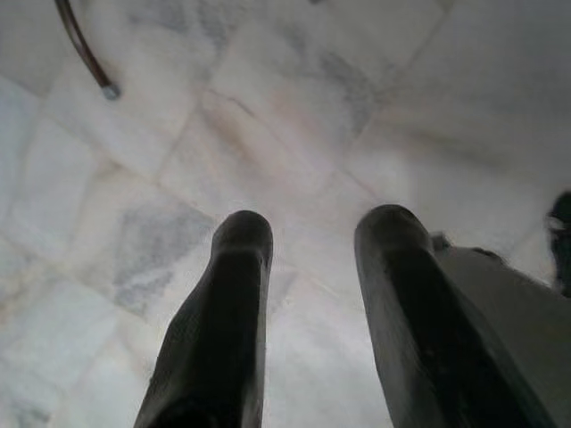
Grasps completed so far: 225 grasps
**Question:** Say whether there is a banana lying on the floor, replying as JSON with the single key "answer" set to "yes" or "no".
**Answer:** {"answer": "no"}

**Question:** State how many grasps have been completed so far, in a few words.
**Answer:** 225 grasps

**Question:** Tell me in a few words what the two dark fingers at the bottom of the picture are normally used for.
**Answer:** Gripping and picking up objects

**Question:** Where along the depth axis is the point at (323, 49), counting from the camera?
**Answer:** That's 0.549m.

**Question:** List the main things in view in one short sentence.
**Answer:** I can see two dark gripper fingers, a pale tiled floor, a thin curved metal tube at the upper left, and a grey object at the lower right.

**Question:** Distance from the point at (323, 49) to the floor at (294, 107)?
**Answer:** About 0.096m, straight-line.

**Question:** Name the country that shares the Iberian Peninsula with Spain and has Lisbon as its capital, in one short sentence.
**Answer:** The country is Portugal.

